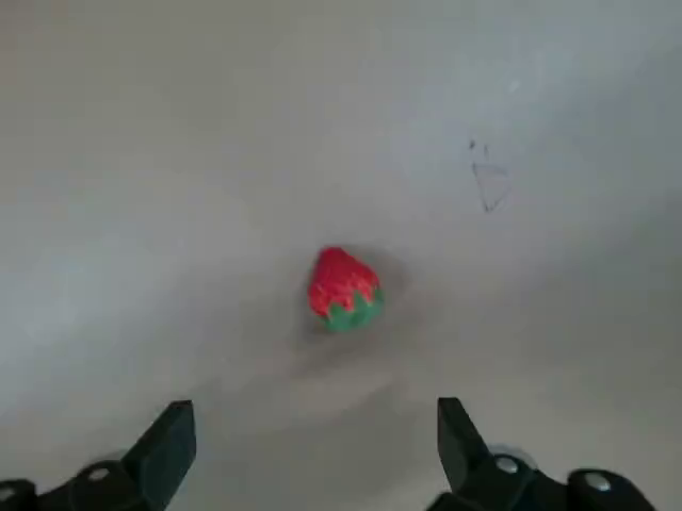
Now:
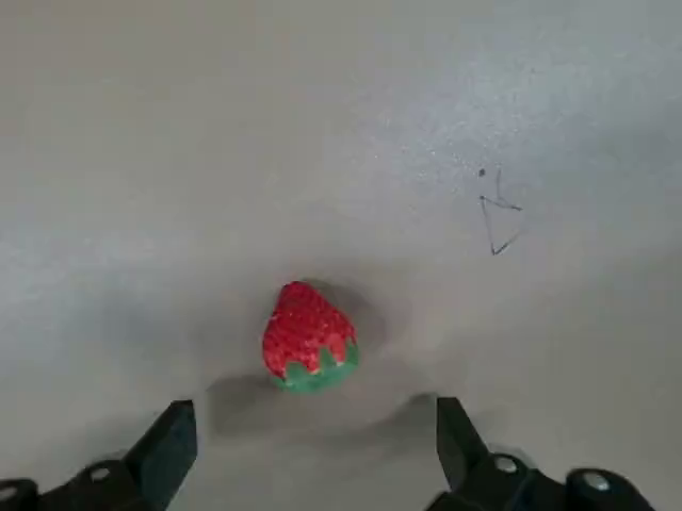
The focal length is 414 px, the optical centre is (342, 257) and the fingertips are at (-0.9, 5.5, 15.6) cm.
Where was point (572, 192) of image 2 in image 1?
[548, 153]
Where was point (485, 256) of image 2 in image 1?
[480, 213]
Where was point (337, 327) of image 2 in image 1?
[365, 276]
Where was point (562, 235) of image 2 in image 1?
[543, 190]
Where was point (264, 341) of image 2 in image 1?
[310, 291]
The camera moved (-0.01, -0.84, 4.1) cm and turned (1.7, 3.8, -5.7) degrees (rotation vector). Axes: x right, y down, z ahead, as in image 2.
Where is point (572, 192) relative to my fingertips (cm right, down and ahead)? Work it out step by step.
In image 1: (548, 153)
Lens distortion: small
With the camera's turn undone = (548, 153) rotated by (-1.7, -3.8, 5.7) degrees = (522, 188)
Parallax in x = 522 - 572 = -50 px
Pixels from centre = 522 - 342 = 180 px
Depth = (focal length · move right - pixels from centre · move ahead) / parallax = (414 · (-0.01) - 180 · 4.1) / (-50) = (-4.14 - 738) / (-50) = -742.14 / (-50) = 14.8 cm
Right of the camera = (x - centre x) · depth / focal length = (572 - 342) · 14.8 / 414 = 8.2 cm
Down from the camera = (y - centre y) · depth / focal length = (192 - 257) · 14.8 / 414 = -2.3 cm
Offset = (right, down, depth) - fingertips = (8.2, -2.3, 14.8) - (-0.9, 5.5, 15.6) = (9.1, -7.8, -0.8) cm
Between the fingers? no
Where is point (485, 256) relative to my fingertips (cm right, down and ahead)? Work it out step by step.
In image 1: (480, 213)
Lens distortion: small
With the camera's turn undone = (480, 213) rotated by (-1.7, -3.8, 5.7) degrees = (453, 238)
Parallax in x = 453 - 485 = -32 px
Pixels from centre = 453 - 342 = 111 px
Depth = (focal length · move right - pixels from centre · move ahead) / parallax = (414 · (-0.01) - 111 · 4.1) / (-32) = (-4.14 - 455.1) / (-32) = -459.24 / (-32) = 14.4 cm
Right of the camera = (x - centre x) · depth / focal length = (485 - 342) · 14.4 / 414 = 5.0 cm
Down from the camera = (y - centre y) · depth / focal length = (256 - 257) · 14.4 / 414 = 0.0 cm
Offset = (right, down, depth) - fingertips = (5.0, 0.0, 14.4) - (-0.9, 5.5, 15.6) = (5.9, -5.5, -1.2) cm
Between the fingers? no
